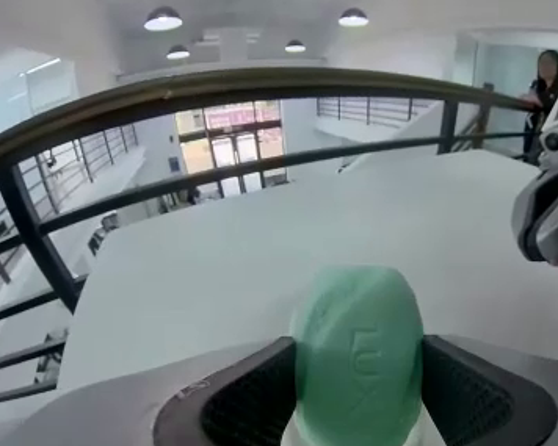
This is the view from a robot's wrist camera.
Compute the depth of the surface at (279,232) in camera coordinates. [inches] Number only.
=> 15.0
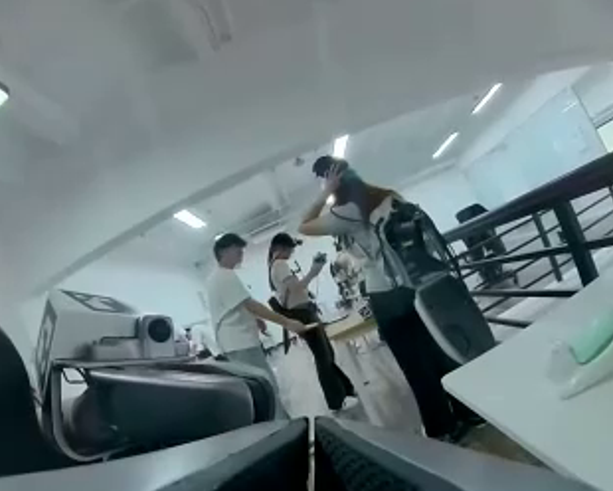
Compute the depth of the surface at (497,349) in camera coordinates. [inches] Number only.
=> 21.1
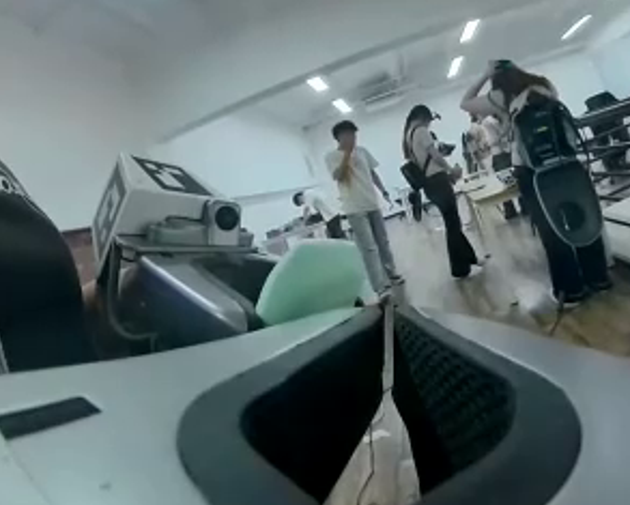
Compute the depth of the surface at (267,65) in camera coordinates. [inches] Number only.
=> 107.8
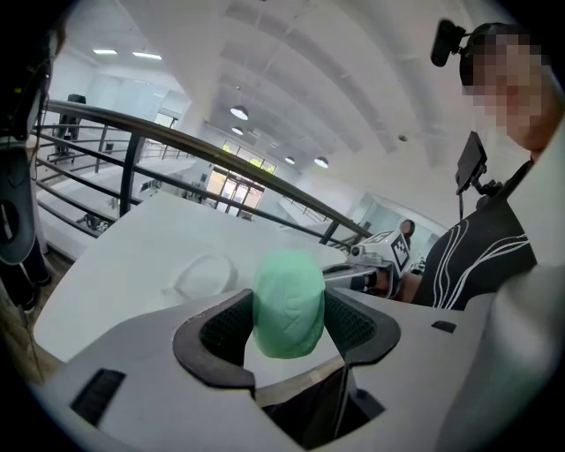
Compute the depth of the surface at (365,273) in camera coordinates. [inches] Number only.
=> 7.6
